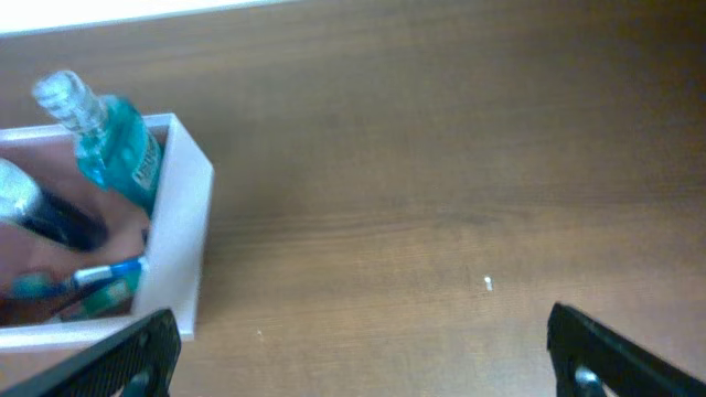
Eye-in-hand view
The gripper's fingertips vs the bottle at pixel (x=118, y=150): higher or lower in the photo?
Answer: lower
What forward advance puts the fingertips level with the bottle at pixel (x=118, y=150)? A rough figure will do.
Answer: ~20 cm
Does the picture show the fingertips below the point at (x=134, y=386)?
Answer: no
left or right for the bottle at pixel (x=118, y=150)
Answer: left
